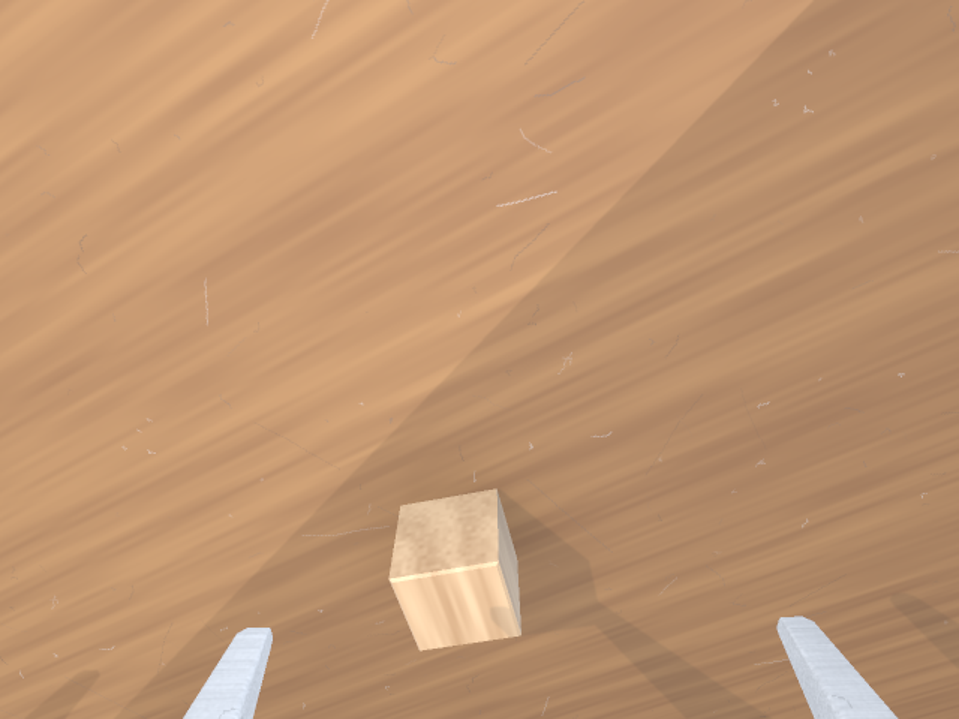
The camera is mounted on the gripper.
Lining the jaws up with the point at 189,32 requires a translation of 7.2 cm to the left and 9.9 cm up.
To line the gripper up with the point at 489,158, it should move 0.5 cm to the left and 7.2 cm up.
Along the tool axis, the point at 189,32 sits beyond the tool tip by 7.9 cm.
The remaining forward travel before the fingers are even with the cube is 4.6 cm.
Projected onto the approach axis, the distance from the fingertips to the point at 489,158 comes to 7.7 cm.
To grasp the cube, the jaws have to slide left.
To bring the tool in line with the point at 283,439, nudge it left.
